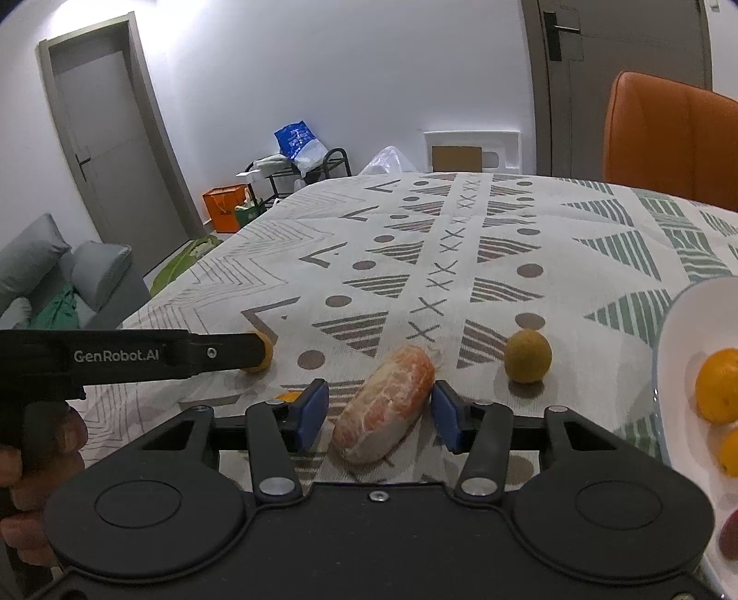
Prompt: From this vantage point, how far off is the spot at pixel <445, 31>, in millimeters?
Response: 1159 mm.

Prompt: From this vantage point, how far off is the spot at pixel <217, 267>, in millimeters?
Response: 336 mm.

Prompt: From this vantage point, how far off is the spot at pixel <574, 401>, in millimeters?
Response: 146 mm.

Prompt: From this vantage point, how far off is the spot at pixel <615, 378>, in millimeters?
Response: 146 mm.

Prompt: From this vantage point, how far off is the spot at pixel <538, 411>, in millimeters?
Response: 150 mm.

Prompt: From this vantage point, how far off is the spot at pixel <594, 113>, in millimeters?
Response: 1106 mm.

